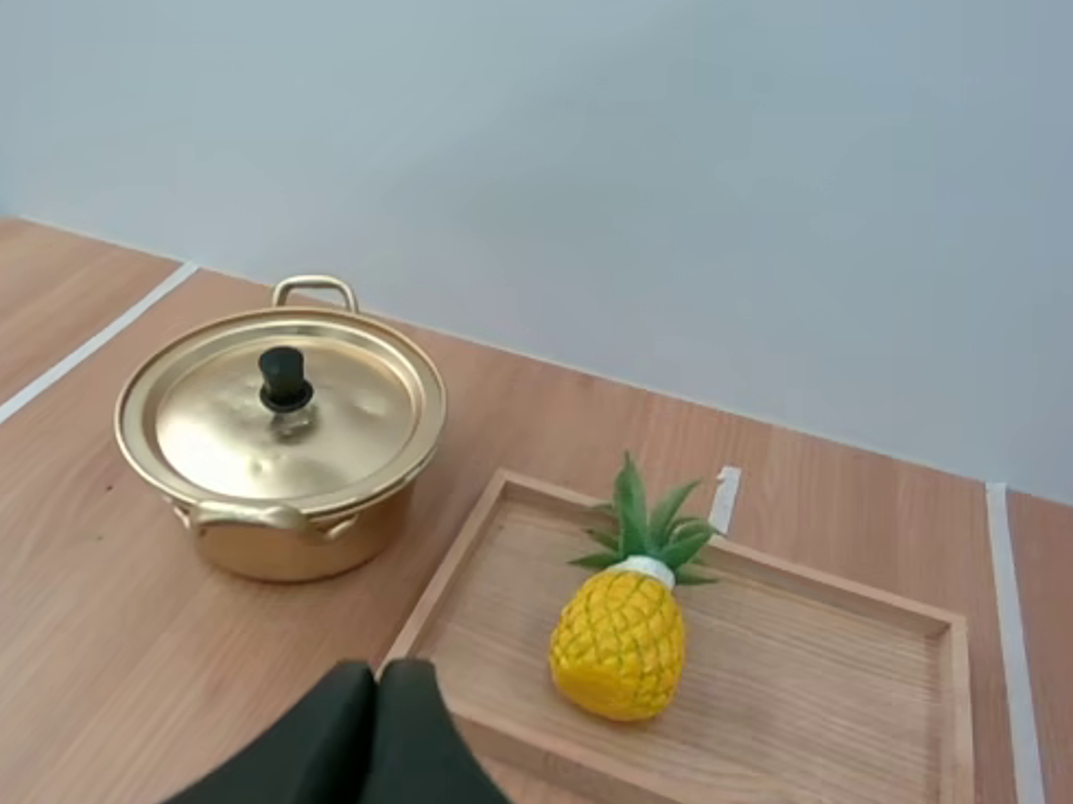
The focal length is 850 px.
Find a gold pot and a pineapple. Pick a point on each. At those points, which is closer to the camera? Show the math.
Gold pot: pixel (285, 424), depth ≈ 43.3 cm
Pineapple: pixel (619, 634), depth ≈ 36.2 cm
Comparison: 36.2 < 43.3
Answer: pineapple
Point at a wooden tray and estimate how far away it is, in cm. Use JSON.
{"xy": [809, 752], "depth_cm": 38.8}
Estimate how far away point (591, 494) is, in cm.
52.0
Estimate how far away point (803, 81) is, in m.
0.444
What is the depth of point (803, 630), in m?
0.440
